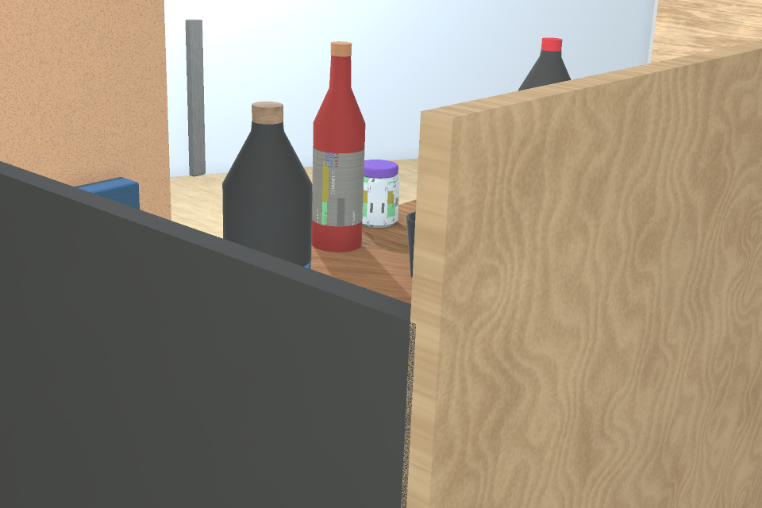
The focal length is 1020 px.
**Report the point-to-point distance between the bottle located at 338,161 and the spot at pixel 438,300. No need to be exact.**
About 95 cm

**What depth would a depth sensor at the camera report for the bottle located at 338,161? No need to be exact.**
About 147 cm

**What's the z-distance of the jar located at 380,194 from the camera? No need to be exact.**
About 162 cm

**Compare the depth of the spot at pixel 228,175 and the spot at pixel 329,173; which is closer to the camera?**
The spot at pixel 228,175

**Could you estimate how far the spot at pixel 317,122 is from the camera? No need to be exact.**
About 147 cm

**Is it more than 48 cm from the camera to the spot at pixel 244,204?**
Yes

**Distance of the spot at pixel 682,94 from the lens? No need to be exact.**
About 70 cm

